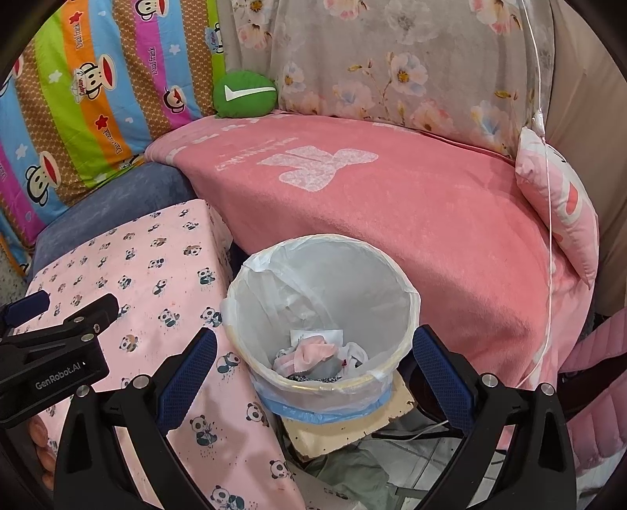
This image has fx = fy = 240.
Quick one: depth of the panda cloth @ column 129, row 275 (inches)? 13.8 inches.
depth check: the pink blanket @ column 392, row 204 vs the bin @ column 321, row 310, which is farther The bin.
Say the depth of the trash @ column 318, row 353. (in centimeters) 40.7 centimeters.
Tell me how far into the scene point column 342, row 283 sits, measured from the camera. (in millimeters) 432 millimeters.
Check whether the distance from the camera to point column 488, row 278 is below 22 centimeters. No.
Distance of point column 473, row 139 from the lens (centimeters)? 64.7 centimeters.
